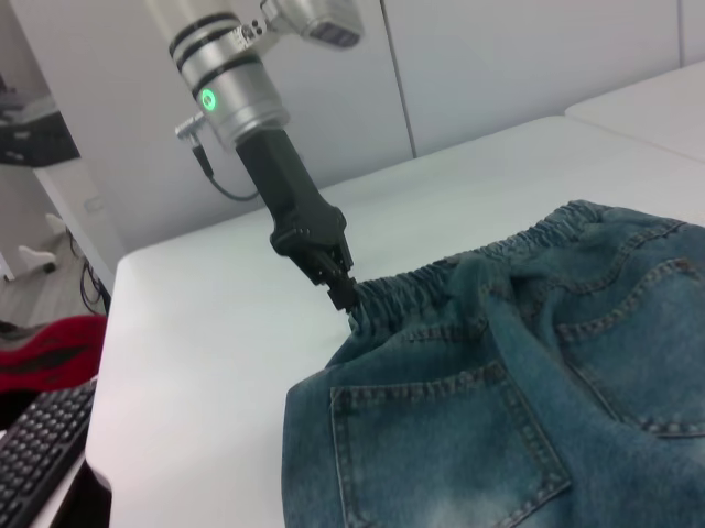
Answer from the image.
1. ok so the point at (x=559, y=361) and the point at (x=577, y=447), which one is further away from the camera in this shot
The point at (x=559, y=361).
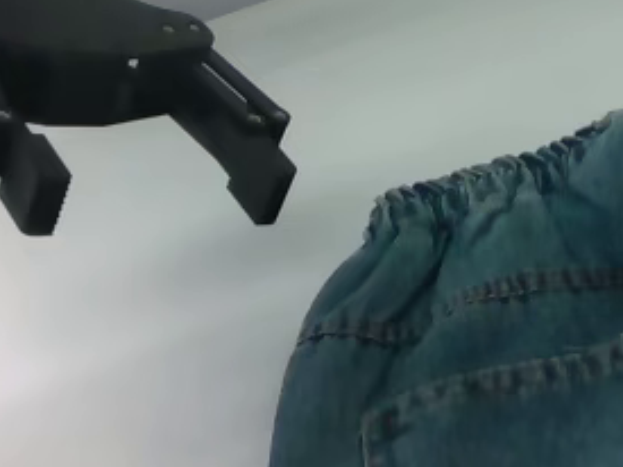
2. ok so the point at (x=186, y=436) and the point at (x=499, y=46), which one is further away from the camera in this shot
The point at (x=499, y=46).
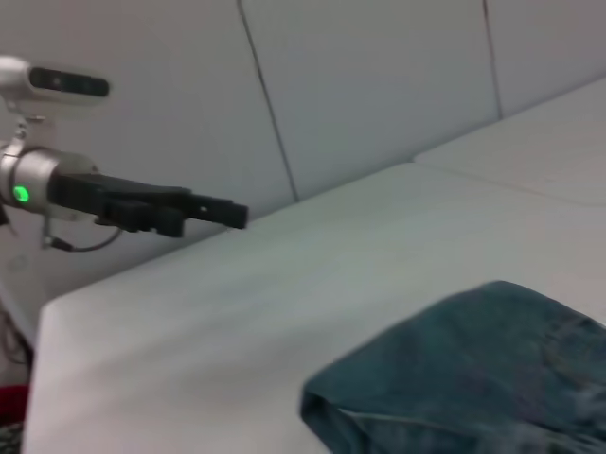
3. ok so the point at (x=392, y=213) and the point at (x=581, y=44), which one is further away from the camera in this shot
The point at (x=581, y=44).
